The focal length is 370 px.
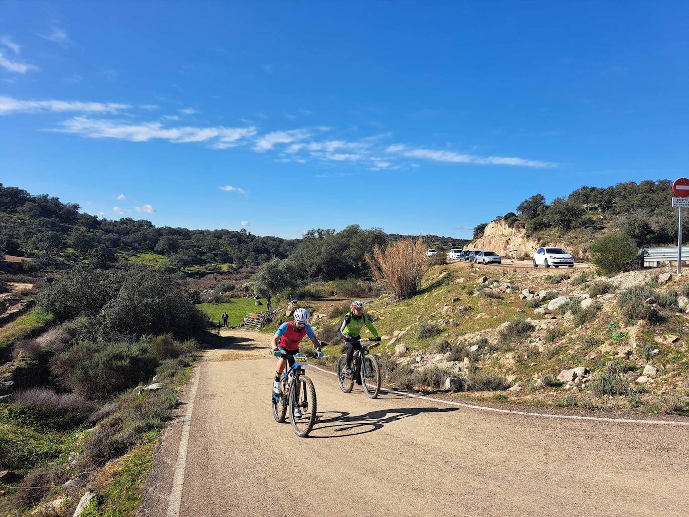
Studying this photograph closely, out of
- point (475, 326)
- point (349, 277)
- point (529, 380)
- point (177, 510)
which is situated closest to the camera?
point (177, 510)

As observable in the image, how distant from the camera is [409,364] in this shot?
12.5m

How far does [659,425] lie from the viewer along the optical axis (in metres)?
5.39

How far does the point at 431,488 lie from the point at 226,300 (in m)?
49.9

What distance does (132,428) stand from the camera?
7.00 m

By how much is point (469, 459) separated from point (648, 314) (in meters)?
6.94

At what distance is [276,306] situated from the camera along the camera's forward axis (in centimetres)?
4034

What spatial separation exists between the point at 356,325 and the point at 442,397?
2487 millimetres

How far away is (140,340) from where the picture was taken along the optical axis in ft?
61.2

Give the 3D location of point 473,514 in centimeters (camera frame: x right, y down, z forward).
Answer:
(123, 245, 355)

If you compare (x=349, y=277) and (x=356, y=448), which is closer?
(x=356, y=448)

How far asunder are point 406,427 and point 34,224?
292ft

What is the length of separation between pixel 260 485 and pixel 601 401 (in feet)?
20.1

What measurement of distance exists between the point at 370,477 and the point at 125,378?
12659 millimetres

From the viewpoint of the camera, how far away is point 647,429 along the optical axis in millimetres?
5285

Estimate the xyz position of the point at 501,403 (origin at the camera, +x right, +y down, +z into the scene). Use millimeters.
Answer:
(3174, 2926, 7500)

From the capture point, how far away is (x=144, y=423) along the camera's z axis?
725 centimetres

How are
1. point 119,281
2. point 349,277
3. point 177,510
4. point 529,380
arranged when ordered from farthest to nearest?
1. point 349,277
2. point 119,281
3. point 529,380
4. point 177,510

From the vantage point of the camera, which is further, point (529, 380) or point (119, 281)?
point (119, 281)

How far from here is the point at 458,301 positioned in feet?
56.4

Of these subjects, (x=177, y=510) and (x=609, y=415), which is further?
(x=609, y=415)

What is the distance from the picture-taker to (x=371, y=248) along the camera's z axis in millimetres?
52250

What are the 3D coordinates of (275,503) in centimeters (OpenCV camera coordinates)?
(-76, 268, 407)
